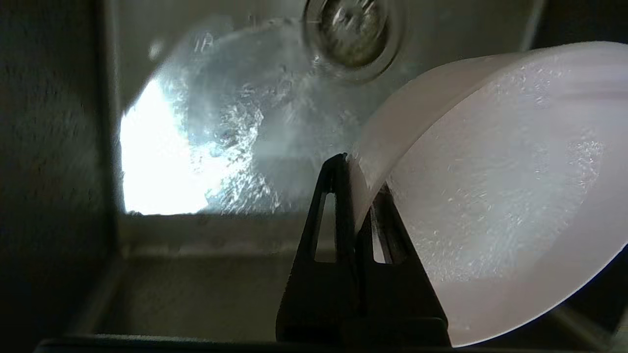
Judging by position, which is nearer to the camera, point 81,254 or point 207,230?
point 81,254

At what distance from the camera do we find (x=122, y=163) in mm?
319

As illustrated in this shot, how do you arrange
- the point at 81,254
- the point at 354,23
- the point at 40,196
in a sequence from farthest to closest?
the point at 354,23, the point at 81,254, the point at 40,196

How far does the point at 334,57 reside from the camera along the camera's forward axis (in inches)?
13.69

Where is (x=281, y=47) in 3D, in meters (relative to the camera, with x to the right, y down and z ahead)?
(-0.034, -0.137, 0.328)

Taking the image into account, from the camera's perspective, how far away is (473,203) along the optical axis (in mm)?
159

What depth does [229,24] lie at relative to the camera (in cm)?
30.8

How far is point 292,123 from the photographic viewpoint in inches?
14.06

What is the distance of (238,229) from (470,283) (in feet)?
0.90

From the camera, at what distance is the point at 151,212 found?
1.125 ft

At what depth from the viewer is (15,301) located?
18.4 cm

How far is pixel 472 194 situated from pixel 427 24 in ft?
0.92

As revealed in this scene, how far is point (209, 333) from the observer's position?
0.942ft

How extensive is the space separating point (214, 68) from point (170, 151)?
0.10 meters

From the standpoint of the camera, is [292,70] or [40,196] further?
[292,70]

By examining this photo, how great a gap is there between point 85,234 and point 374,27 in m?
0.34

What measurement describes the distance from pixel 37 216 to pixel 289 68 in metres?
0.25

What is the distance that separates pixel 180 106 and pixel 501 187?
0.29m

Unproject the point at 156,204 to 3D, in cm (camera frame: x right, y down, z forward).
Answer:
(-17.0, 2.6, 34.2)

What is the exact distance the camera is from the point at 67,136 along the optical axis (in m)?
0.23

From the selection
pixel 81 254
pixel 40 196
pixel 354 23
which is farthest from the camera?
pixel 354 23

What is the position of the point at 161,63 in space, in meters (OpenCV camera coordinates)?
(-0.145, -0.111, 0.302)

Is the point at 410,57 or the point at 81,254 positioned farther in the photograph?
the point at 410,57
